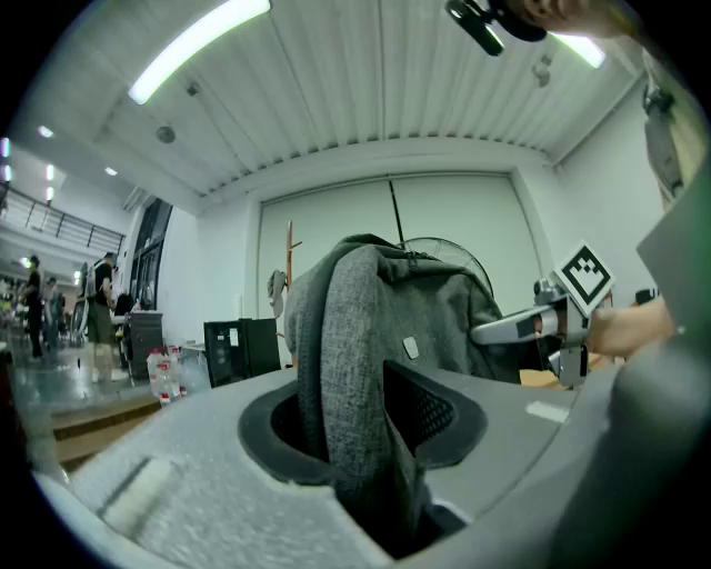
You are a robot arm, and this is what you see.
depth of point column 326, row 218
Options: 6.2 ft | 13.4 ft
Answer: 6.2 ft
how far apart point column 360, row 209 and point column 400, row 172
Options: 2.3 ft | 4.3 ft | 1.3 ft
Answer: 2.3 ft
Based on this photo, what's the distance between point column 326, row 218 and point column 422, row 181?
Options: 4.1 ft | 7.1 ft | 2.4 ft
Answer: 4.1 ft
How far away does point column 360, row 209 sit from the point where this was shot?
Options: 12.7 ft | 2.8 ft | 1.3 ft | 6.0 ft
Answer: 6.0 ft
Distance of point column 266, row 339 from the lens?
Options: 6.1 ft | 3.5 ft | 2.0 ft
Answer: 3.5 ft
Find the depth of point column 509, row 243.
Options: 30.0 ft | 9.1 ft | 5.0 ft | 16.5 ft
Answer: 5.0 ft
